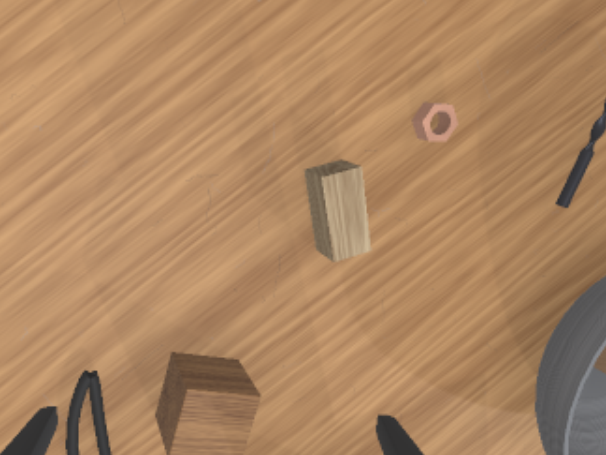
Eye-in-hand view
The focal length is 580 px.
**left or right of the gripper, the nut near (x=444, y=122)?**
right

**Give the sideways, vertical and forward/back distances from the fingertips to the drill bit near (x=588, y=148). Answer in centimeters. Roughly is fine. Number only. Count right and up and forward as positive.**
[+22, +2, +25]

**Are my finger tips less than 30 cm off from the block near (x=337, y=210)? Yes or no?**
Yes.

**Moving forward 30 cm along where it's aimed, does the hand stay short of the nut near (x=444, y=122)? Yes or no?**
No.

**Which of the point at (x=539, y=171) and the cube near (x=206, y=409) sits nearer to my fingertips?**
cube near (x=206, y=409)

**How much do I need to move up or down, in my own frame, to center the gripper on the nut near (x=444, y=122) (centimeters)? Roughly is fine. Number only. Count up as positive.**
+4

